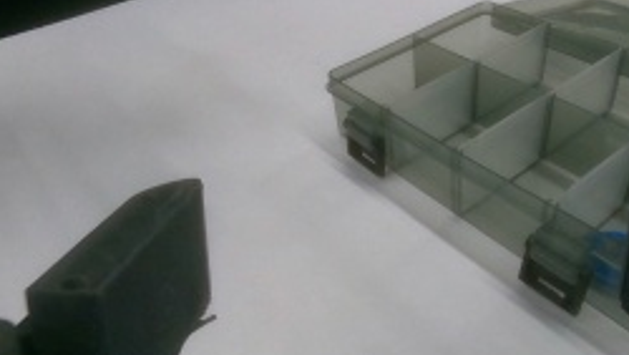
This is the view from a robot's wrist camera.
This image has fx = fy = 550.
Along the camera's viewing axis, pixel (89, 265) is 2.6 inches out.
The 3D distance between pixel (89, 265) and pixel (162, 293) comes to 0.5 inches.
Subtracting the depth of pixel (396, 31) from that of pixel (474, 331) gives -8.1 inches.
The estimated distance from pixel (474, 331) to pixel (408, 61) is 6.8 inches.
